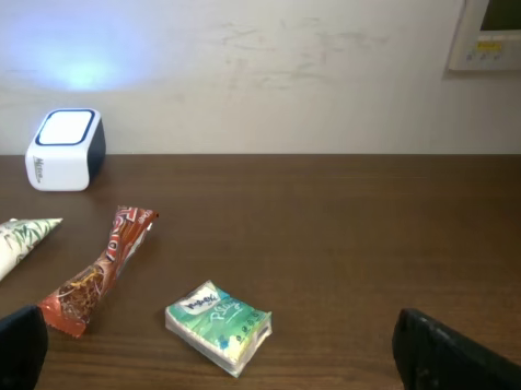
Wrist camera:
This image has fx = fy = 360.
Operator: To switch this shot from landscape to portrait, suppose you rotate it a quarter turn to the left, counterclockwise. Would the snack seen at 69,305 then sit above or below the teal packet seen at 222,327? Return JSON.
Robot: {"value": "below"}
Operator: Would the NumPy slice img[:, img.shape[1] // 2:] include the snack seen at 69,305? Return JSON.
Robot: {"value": "no"}
